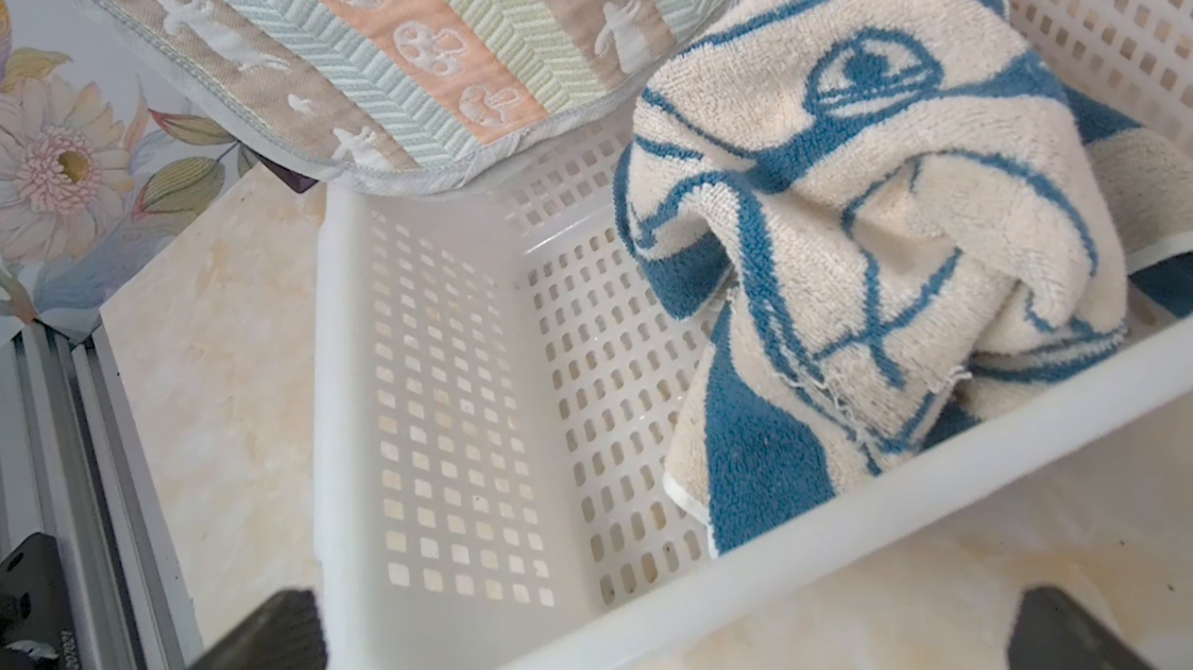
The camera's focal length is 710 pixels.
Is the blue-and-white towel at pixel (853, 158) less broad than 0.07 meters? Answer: No
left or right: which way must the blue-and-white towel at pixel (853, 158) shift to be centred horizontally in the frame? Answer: left
